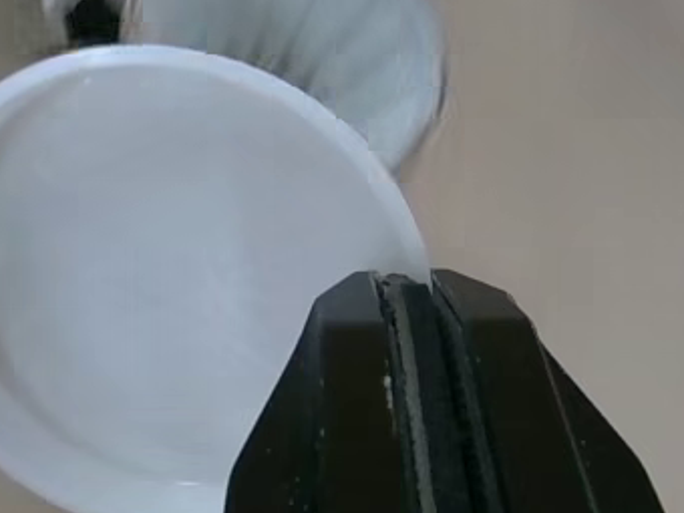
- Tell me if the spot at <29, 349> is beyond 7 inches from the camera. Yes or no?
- No
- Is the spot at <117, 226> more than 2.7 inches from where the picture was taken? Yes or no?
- Yes
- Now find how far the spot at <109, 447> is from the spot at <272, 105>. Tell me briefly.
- Best guess: 2.3 inches.
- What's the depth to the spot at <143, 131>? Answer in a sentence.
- Its depth is about 4.1 inches.
